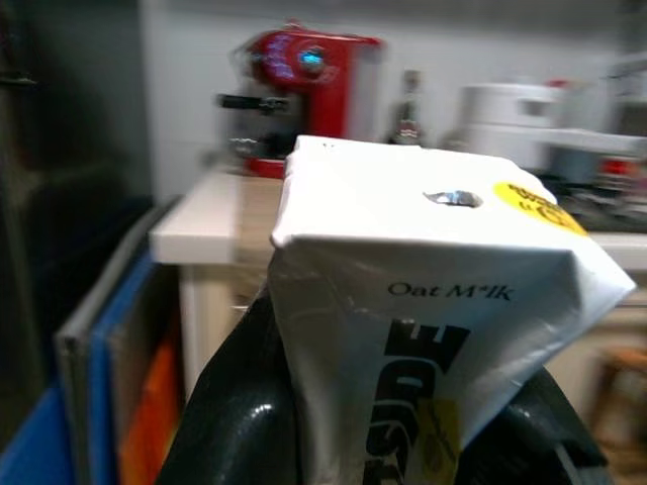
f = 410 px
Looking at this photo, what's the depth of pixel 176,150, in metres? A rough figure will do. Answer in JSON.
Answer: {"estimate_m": 0.94}
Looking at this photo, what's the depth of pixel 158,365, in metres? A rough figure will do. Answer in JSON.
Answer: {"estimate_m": 0.53}
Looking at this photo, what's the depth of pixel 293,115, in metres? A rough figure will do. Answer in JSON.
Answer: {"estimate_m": 0.84}
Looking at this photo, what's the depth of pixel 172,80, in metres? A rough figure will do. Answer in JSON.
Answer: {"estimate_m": 0.89}
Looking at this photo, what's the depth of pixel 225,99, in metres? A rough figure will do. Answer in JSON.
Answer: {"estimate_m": 0.82}
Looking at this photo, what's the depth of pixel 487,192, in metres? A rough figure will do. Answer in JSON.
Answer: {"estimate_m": 0.06}
